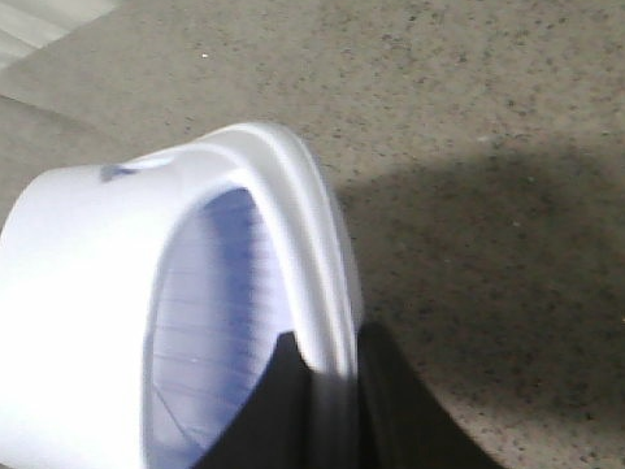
What's the camera depth reading for the spot at pixel [306, 222]?

114 mm

What's the distance from my viewpoint to the spot at pixel [515, 329]?

256 mm

What is the depth value of the spot at pixel [513, 164]?

279 mm

Does the spot at pixel [211, 270] or the spot at pixel [487, 367] sit farther from the camera?

the spot at pixel [487, 367]

Find the depth of the spot at pixel [543, 303].

251 mm

